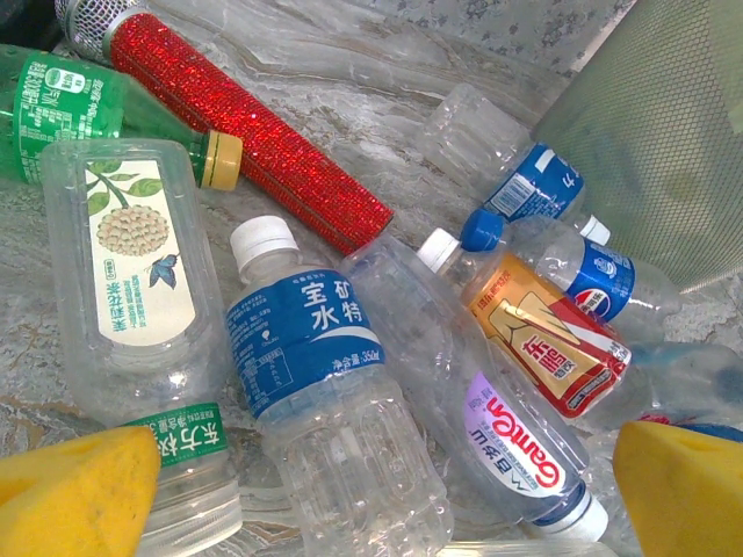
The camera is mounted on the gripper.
- If someone said the red glitter microphone is to the right of the blue-labelled bottle at pixel (x=344, y=443) in this photo, would they be right?
- no
- If pixel rows were numbered from the bottom of the photo upward, which of the blue-labelled bottle at pixel (x=344, y=443) or the red glitter microphone would sit on a higher-numbered row?
- the red glitter microphone
- If the robot clears objects from right to left in the image, which does it pick first, the red glitter microphone or the blue-labelled bottle at pixel (x=344, y=443)?
- the blue-labelled bottle
- Turned upside down, would this picture show the green bottle at pixel (x=55, y=99) on the gripper's left?
- no
